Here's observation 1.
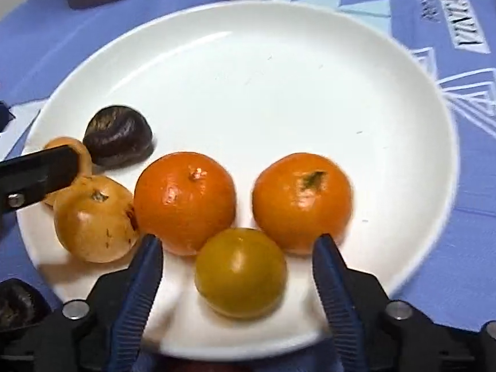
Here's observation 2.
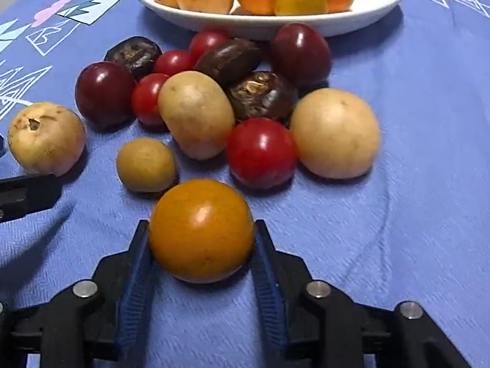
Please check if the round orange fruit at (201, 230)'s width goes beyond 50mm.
No

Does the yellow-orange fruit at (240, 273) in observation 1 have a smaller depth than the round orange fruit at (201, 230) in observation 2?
No

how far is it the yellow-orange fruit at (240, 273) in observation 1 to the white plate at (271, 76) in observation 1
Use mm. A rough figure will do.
162mm

